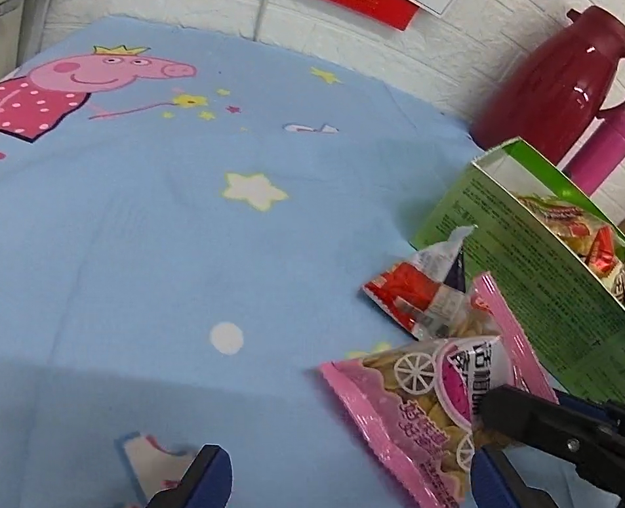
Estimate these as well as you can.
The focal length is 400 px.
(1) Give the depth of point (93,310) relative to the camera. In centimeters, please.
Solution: Estimated at 14.2cm.
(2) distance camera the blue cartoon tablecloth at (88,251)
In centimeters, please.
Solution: Approximately 16.1cm.
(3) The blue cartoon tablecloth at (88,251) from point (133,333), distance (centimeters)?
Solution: About 5.0cm.
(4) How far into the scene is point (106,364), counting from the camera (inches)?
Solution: Roughly 5.0in from the viewpoint.
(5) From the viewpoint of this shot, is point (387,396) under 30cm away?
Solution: Yep.
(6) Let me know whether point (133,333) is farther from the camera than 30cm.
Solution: Nope.
